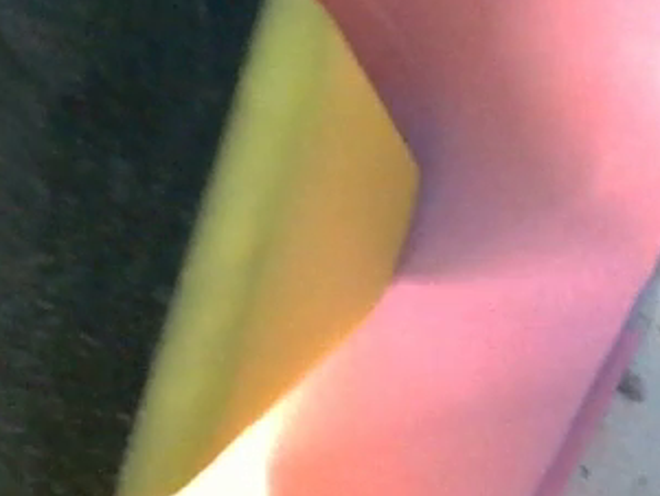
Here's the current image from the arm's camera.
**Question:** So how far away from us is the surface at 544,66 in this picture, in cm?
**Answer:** 8.4

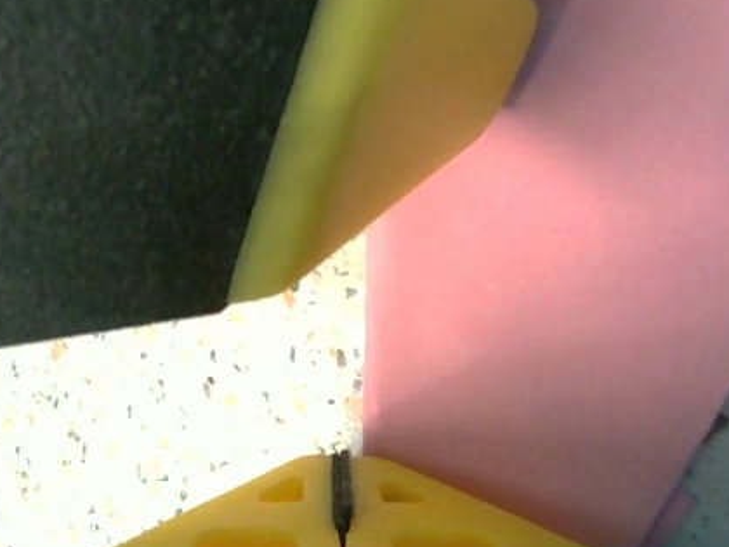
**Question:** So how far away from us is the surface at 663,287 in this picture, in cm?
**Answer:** 7.3

